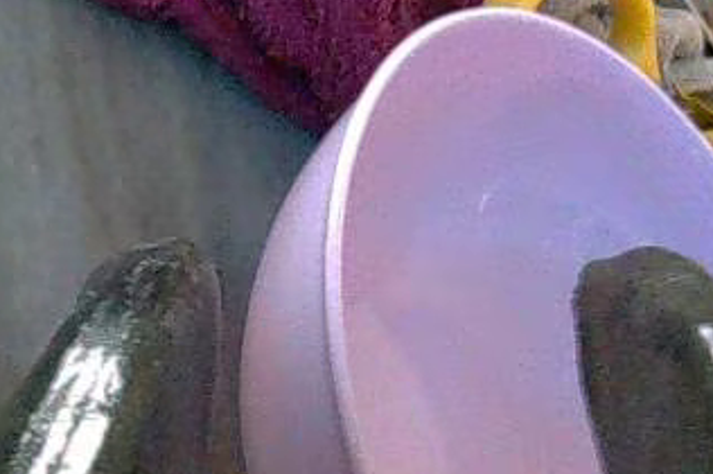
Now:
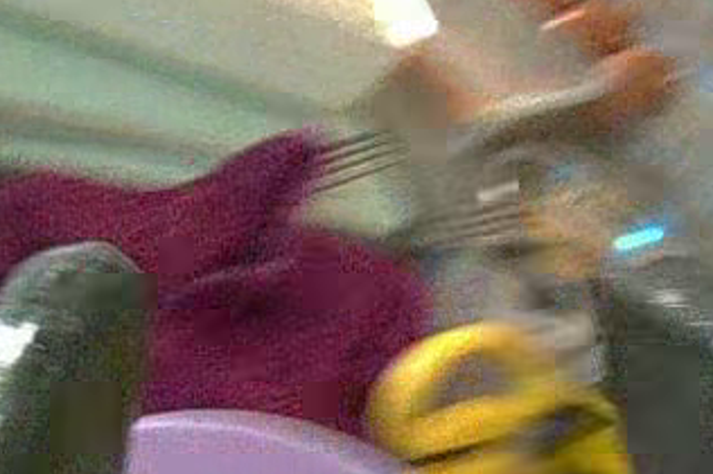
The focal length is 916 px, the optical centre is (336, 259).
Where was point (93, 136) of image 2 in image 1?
out of view
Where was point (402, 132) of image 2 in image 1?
out of view
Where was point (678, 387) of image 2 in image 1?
on the gripper
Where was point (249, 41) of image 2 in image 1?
out of view
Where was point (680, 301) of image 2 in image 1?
on the gripper
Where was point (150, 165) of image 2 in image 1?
out of view
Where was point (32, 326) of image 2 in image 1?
on the gripper
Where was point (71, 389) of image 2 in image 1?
on the gripper
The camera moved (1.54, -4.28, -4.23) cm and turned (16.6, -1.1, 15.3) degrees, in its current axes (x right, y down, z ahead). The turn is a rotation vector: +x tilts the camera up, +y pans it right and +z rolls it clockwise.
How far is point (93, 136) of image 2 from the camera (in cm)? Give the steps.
Match in image 1: out of view, so can't triangulate
Depth ≈ 29.4 cm
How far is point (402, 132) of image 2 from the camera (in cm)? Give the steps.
Match in image 1: out of view, so can't triangulate
Depth ≈ 39.6 cm
